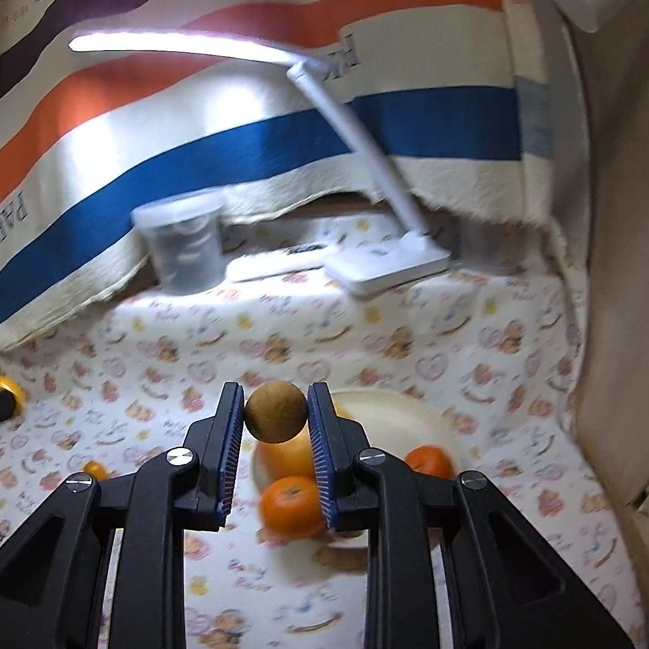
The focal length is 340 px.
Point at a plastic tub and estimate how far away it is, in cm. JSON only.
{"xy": [179, 227], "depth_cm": 33.7}
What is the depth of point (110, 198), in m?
0.333
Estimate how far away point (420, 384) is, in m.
0.347
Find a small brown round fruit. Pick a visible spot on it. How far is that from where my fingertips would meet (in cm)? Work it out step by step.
Where the fingertips would meet: at (278, 398), depth ~ 12.9 cm
Small brown round fruit: at (276, 414), depth ~ 11.2 cm
Forward = object depth - fingertip depth = 11.2 - 12.9 = -1.7 cm
Right of the fingertips ~ -0.1 cm
Down from the fingertips ~ 0.1 cm
Distance = sqrt(forward**2 + right**2 + down**2) = sqrt((-1.7)**2 + (-0.1)**2 + 0.1**2) = 1.7 cm
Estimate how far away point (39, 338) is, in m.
0.428
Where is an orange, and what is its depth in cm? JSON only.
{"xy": [289, 503], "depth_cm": 19.9}
